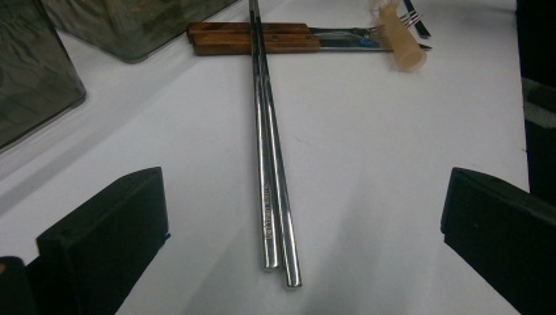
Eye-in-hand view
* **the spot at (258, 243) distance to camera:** 13 cm
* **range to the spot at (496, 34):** 29 cm
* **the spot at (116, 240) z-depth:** 6 cm
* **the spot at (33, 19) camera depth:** 13 cm
